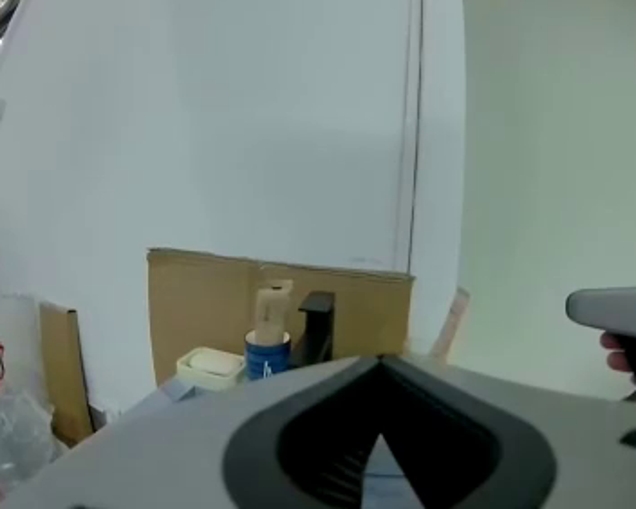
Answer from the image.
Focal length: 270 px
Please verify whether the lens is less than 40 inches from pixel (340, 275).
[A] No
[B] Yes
[B]

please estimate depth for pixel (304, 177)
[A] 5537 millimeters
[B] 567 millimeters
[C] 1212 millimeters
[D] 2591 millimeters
[B]

